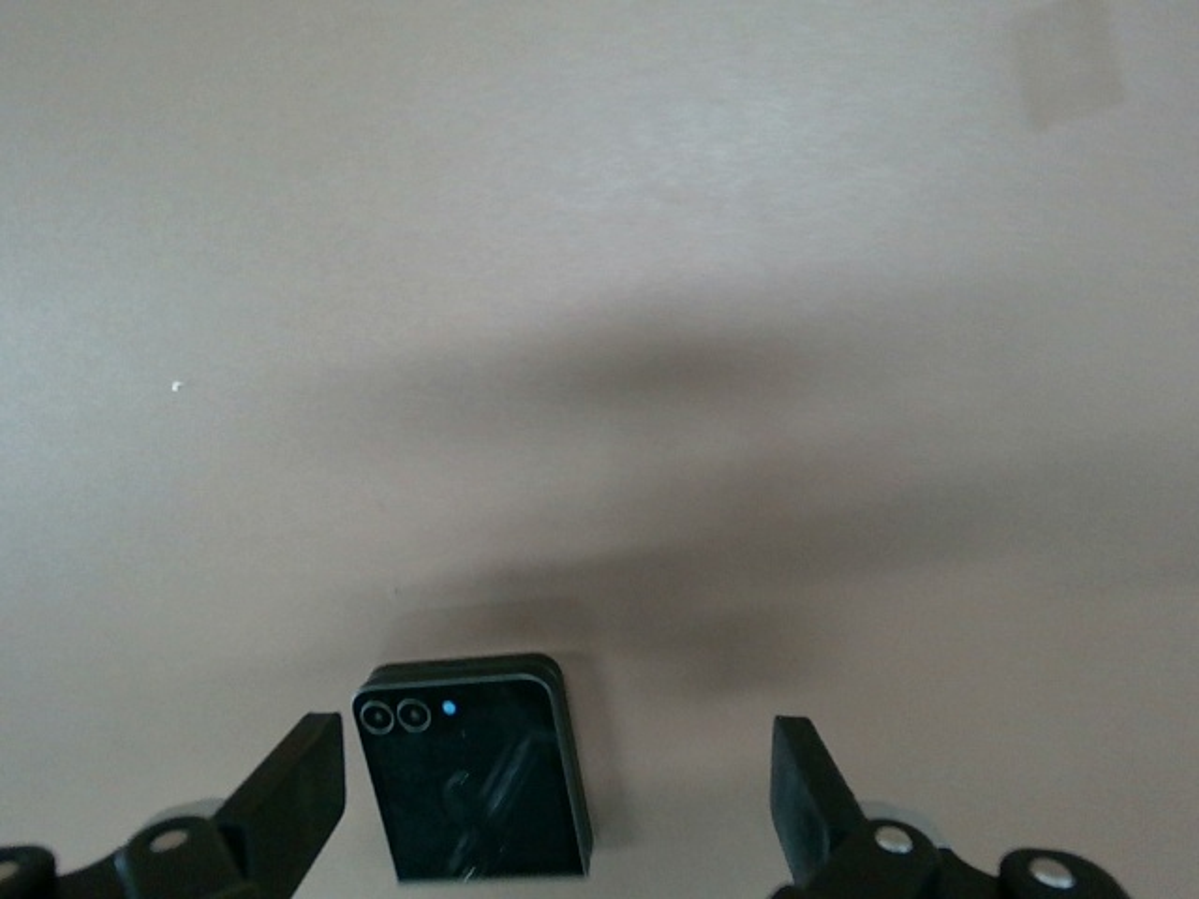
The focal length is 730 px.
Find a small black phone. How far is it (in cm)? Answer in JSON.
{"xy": [469, 740], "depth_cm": 24.6}
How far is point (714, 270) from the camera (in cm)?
21.1
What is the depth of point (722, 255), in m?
0.21
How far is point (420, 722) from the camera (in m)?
0.25
